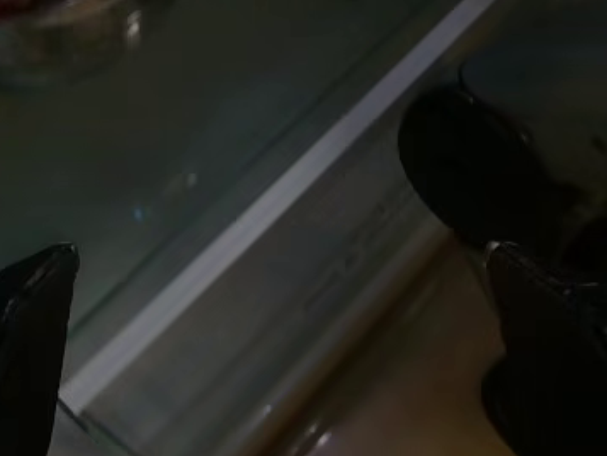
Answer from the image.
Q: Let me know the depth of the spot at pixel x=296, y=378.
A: 598mm
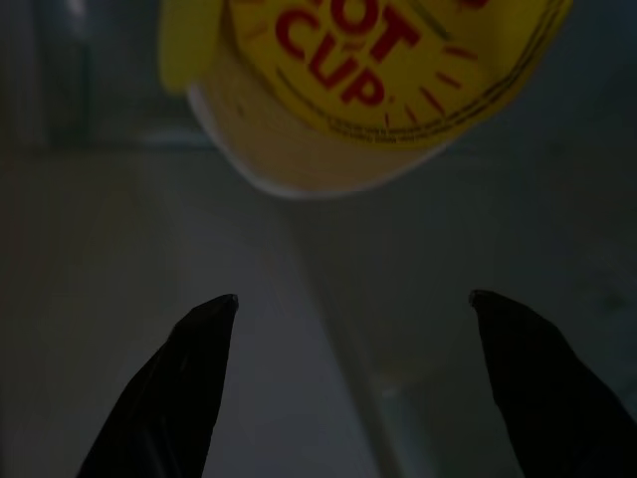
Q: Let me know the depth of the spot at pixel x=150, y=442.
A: 65mm
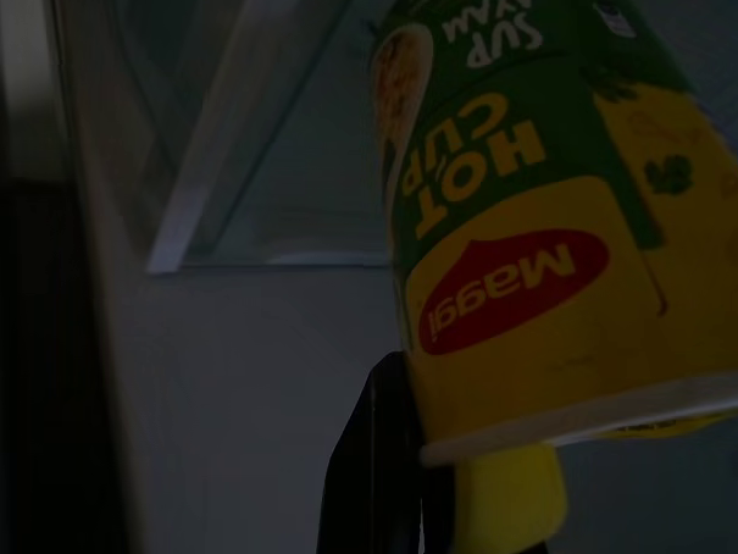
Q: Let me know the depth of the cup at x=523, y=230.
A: 70mm
